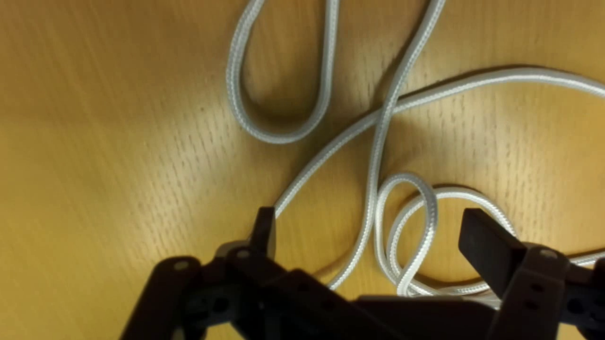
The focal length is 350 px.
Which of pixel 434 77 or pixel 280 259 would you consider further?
pixel 280 259

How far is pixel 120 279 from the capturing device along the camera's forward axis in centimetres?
22.0

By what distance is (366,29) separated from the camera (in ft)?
0.536

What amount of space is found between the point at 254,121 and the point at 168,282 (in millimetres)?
98

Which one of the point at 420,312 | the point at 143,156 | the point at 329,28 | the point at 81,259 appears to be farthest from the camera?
the point at 81,259

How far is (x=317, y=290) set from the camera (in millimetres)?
90

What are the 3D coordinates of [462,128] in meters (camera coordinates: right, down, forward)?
(0.083, -0.023, 0.183)

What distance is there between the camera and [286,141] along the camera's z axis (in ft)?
0.573

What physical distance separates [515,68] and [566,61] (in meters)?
0.025

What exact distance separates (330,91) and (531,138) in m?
0.112

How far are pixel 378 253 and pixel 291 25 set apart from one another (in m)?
0.136

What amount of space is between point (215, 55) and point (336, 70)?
0.059 metres

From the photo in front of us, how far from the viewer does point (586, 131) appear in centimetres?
18.4

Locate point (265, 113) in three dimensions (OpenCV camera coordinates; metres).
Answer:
(-0.020, -0.030, 0.179)

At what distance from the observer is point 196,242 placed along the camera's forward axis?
0.210 meters

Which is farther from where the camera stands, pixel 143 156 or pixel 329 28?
pixel 143 156

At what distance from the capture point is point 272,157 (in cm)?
18.9

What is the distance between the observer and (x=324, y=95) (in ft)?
0.562

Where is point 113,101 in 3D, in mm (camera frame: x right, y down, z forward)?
(-97, -36, 176)

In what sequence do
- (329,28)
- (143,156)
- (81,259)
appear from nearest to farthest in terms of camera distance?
(329,28), (143,156), (81,259)

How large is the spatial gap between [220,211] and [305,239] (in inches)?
2.08

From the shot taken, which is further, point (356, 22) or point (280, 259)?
point (280, 259)

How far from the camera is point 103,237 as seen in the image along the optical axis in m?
0.207
